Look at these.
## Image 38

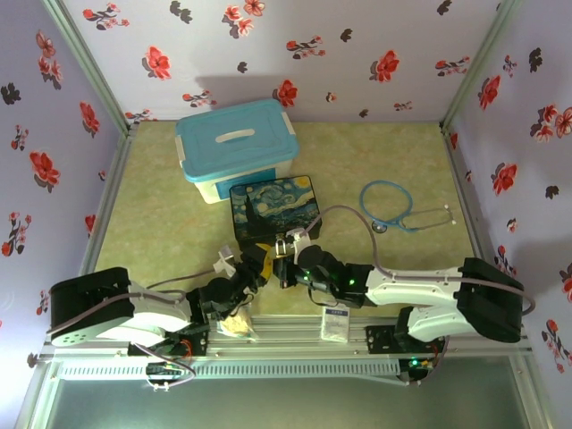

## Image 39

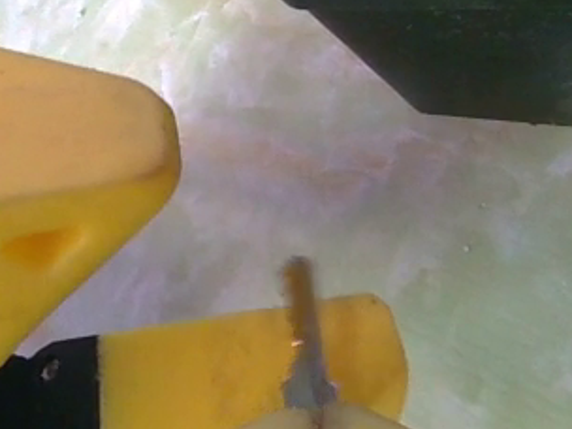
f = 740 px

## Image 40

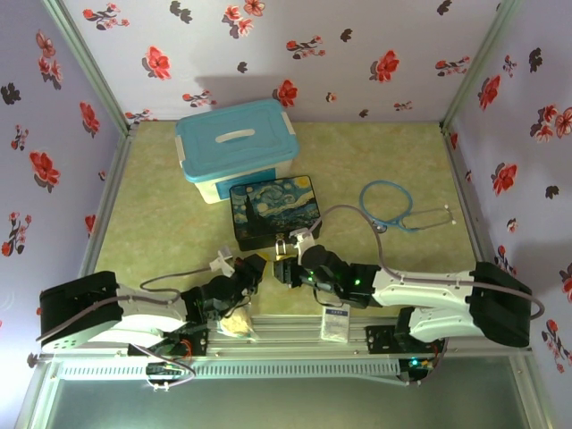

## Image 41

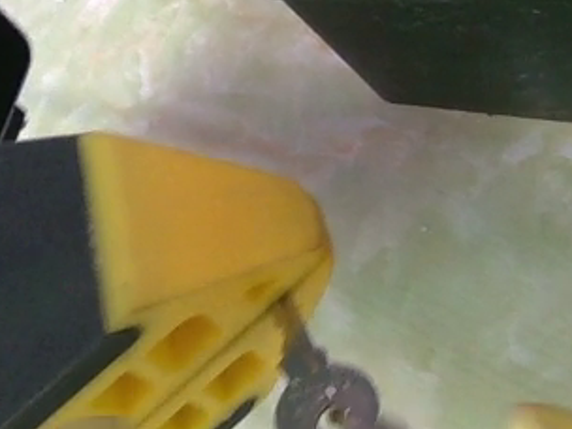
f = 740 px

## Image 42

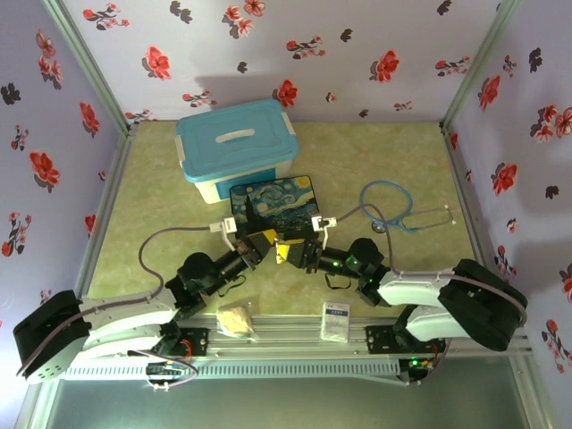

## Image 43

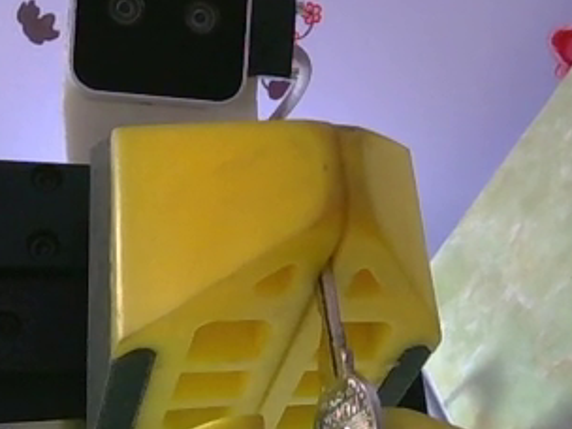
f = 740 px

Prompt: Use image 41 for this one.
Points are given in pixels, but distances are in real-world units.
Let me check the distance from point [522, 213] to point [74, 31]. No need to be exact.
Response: roughly 27 cm

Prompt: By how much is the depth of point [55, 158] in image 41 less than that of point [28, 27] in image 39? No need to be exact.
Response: 32 cm

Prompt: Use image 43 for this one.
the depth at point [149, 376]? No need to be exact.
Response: roughly 10 cm

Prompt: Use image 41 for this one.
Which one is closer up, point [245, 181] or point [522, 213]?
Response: point [245, 181]

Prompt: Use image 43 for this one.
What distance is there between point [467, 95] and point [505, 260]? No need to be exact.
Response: roughly 21 cm

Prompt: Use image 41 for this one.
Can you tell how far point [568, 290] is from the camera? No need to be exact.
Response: roughly 20 cm

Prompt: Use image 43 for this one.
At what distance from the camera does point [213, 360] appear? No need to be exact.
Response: roughly 10 cm

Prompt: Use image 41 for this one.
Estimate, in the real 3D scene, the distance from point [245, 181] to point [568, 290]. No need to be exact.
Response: roughly 12 cm

